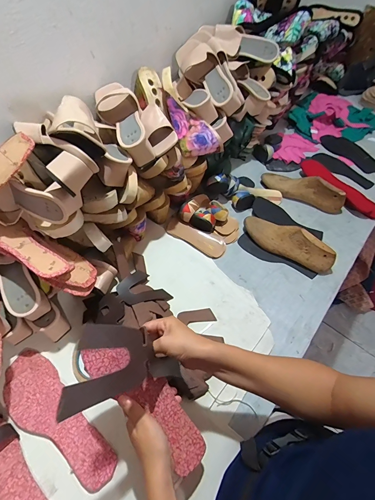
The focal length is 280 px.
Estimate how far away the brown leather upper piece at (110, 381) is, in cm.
34.2
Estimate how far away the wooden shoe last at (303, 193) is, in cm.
82.1
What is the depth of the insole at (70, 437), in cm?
48.9
